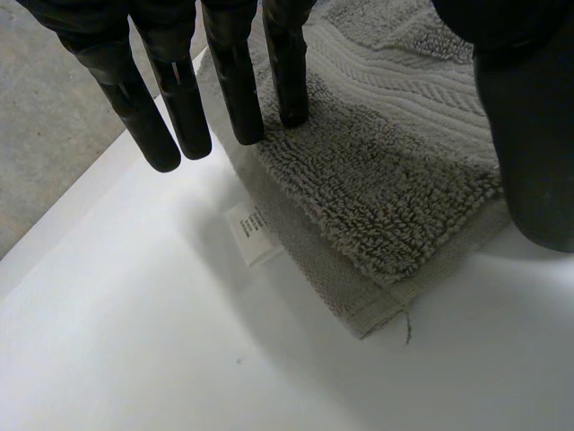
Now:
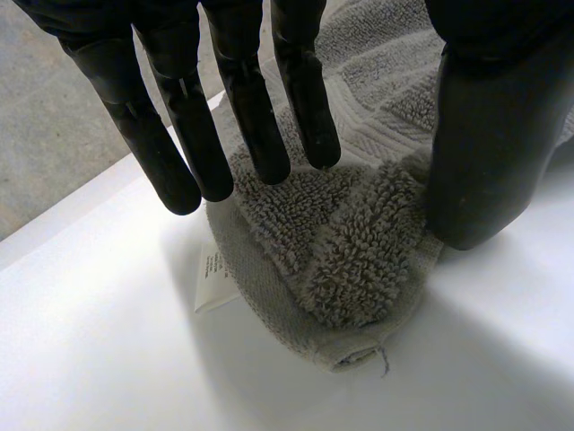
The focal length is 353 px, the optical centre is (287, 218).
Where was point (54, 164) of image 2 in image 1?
[42, 165]
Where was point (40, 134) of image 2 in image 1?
[21, 136]
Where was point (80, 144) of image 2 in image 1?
[63, 139]
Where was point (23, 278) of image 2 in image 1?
[56, 274]
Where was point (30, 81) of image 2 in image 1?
out of view
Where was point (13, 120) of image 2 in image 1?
out of view
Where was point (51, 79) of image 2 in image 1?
[18, 77]
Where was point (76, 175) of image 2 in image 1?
[67, 172]
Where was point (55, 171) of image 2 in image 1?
[45, 171]
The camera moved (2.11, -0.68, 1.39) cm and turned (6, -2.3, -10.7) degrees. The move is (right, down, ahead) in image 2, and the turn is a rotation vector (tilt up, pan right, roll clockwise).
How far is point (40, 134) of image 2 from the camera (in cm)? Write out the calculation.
Same point in image 1: (21, 136)
Lens distortion: small
Corrected for the turn = (21, 136) rotated by (-6, 2.3, 10.7) degrees = (64, 132)
Parallax in x = 64 - 40 = 24 px
Pixels from centre = 64 - 287 = -223 px
Depth = (focal length * move right - pixels from centre * move ahead) / parallax = (353 * 2.11 - (-223) * 1.39) / 24 = (744.83 - (-309.97)) / 24 = 1054.8 / 24 = 43.9 cm
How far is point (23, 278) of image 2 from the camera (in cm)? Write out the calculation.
Same point in image 1: (56, 274)
Lens distortion: small
Corrected for the turn = (56, 274) rotated by (-6, 2.3, 10.7) degrees = (63, 268)
Parallax in x = 63 - 23 = 40 px
Pixels from centre = 63 - 287 = -224 px
Depth = (focal length * move right - pixels from centre * move ahead) / parallax = (353 * 2.11 - (-224) * 1.39) / 40 = (744.83 - (-311.36)) / 40 = 1056.19 / 40 = 26.4 cm
